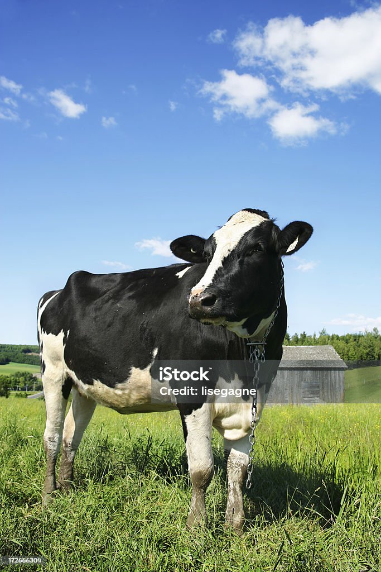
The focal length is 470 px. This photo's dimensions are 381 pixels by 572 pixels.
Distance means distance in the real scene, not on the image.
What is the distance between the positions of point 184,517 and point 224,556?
87 centimetres

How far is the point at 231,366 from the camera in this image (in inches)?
171

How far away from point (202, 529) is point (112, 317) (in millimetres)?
2502

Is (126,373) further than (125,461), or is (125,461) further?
(125,461)

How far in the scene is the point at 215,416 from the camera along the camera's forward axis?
14.5ft

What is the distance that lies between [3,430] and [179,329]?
489 cm

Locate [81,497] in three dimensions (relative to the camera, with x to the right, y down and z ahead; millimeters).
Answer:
(-1204, 2332, 5191)

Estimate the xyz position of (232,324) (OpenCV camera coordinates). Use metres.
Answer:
(0.35, 0.31, 3.86)

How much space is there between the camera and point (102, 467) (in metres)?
6.28

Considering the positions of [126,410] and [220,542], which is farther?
[126,410]

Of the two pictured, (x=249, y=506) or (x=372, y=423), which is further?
(x=372, y=423)

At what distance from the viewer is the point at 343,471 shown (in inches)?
225

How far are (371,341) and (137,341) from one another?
61896 millimetres

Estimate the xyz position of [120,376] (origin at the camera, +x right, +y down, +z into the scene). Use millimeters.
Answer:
(-772, 996, 5180)

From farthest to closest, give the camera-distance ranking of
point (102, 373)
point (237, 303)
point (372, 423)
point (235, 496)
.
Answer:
point (372, 423) > point (102, 373) > point (235, 496) > point (237, 303)

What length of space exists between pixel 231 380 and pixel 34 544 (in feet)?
7.40

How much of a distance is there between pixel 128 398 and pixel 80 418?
4.99 ft

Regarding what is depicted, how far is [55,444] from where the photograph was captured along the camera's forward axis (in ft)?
20.0

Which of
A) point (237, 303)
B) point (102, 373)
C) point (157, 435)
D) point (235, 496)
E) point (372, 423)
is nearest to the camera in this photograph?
point (237, 303)

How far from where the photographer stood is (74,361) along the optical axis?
5828mm

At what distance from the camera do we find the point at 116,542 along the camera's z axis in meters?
4.00

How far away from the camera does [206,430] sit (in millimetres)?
4223

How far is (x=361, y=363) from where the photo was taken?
3456 cm
